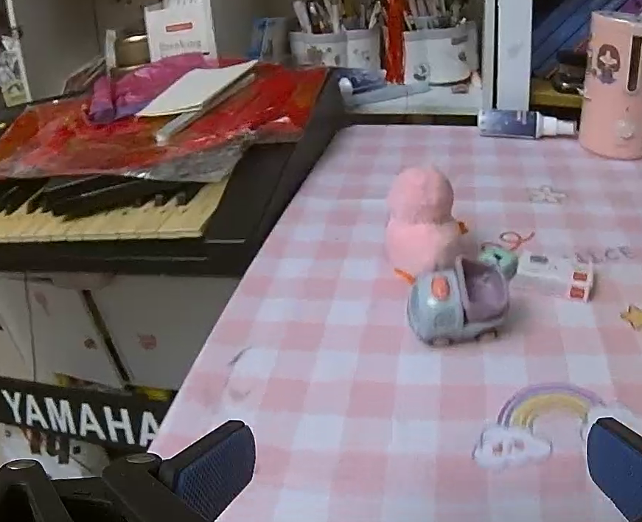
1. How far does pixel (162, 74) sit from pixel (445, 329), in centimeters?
58.4
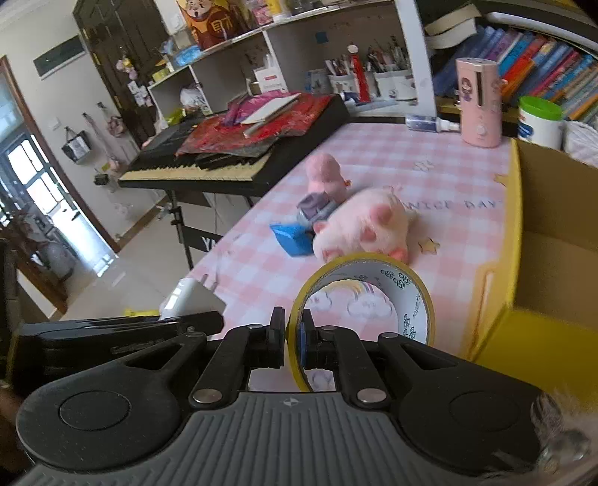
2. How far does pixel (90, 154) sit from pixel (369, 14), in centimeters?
227.7
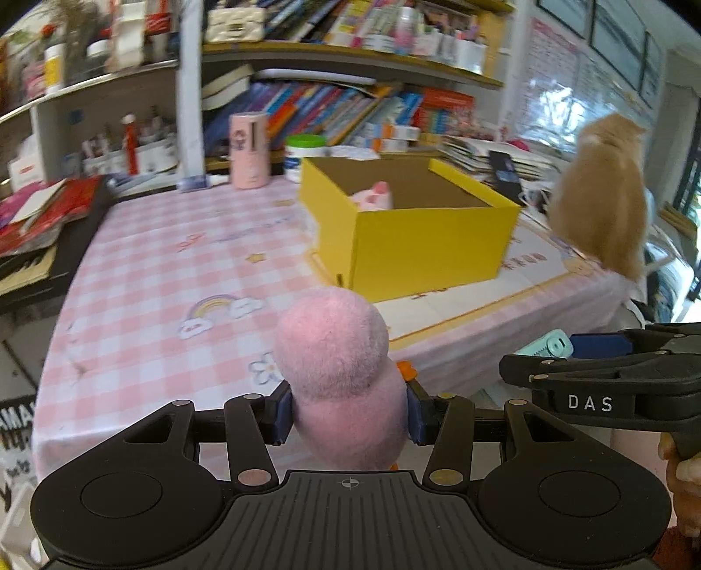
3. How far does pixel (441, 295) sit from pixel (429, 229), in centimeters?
10.3
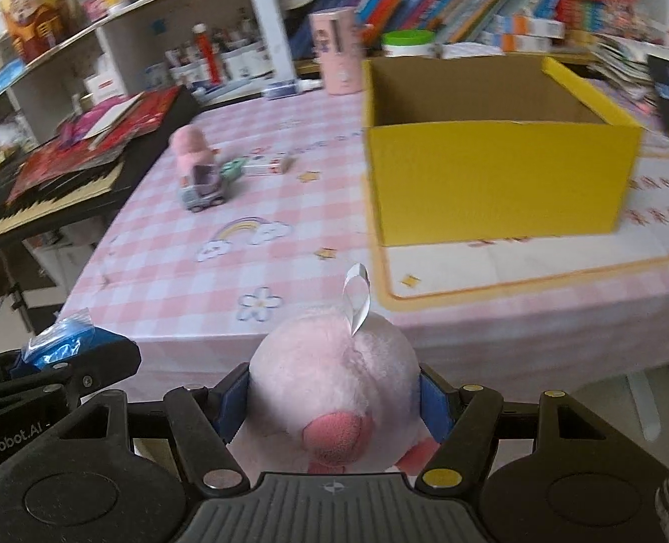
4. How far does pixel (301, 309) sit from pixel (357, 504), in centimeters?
25.9
